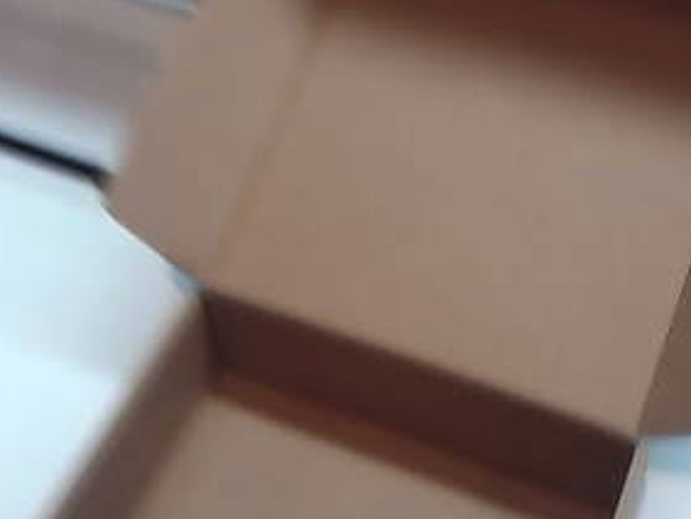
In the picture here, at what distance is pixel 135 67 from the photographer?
2.120 feet

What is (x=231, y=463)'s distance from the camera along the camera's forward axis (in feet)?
1.64

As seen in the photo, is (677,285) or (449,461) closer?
(677,285)

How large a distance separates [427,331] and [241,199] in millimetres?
104

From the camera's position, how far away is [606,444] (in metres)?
0.44

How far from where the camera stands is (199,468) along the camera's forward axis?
1.635 feet

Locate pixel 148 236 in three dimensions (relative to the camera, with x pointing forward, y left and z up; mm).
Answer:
(480, 84, 10)

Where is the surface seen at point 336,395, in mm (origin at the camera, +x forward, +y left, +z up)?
(499, 4, -61)

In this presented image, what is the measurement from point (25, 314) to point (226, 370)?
0.11 meters

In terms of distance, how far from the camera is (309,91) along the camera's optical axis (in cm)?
50.3

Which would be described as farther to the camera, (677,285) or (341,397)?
(341,397)

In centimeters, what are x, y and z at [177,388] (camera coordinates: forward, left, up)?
(49.6, 7.4, -5.7)

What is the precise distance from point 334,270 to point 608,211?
11.8cm

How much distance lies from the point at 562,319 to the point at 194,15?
0.21m

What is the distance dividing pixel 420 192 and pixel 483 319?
2.51 inches

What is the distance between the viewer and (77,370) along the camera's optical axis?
532mm

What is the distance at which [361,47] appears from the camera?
504 millimetres

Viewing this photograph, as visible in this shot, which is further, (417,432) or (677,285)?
(417,432)

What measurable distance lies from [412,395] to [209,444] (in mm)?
99

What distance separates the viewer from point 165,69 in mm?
490

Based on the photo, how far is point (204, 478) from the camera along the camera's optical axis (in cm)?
49.6
